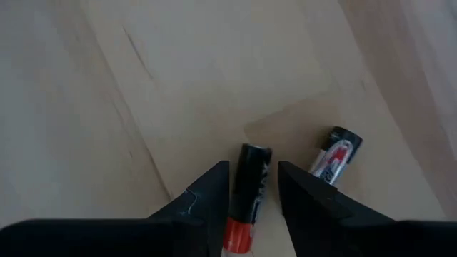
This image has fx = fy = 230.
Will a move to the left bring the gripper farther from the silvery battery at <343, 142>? Yes.
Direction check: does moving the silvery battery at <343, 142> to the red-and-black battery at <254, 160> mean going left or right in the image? Left.
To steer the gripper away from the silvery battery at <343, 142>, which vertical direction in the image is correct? Down.
